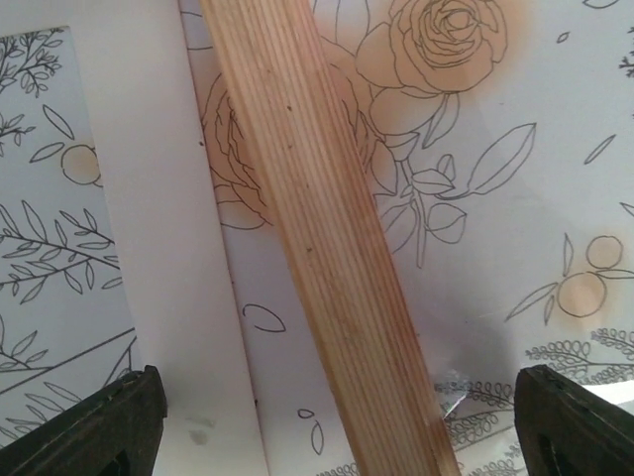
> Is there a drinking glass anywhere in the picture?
No, there isn't one.
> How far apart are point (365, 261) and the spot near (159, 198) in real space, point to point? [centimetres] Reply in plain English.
The distance from point (365, 261) to the spot near (159, 198) is 5.0 cm.
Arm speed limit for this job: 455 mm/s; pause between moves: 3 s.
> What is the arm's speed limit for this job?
455 mm/s
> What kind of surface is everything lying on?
It is a pale surface printed with line drawings of flowers, leaves and berries, with soft orange patches.
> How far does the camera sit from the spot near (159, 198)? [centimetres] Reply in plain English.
Judging by eye, the spot near (159, 198) is 9.8 cm from the camera.
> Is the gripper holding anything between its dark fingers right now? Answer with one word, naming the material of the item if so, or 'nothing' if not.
Nothing
